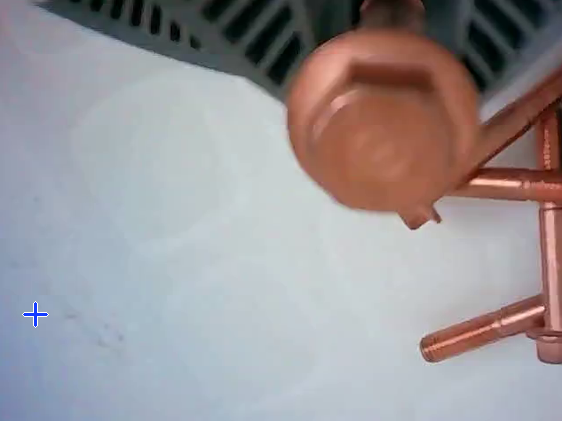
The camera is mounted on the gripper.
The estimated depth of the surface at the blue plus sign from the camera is 202 millimeters.
